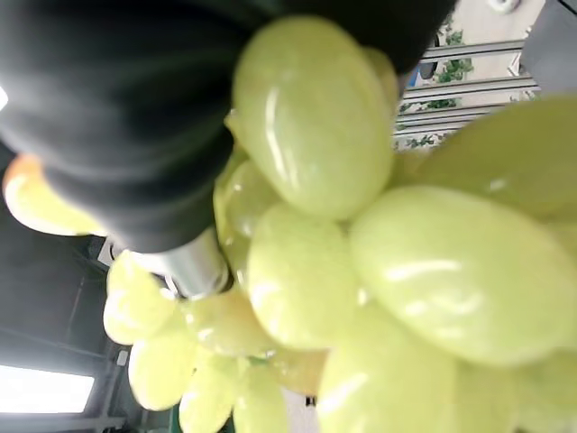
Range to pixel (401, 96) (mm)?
62 mm.

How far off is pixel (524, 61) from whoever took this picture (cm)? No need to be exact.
76 cm.

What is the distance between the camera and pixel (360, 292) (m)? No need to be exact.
0.06 m.

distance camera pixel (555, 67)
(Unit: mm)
632 mm.

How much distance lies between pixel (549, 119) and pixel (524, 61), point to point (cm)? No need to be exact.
104 cm.

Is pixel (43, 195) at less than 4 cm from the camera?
No.

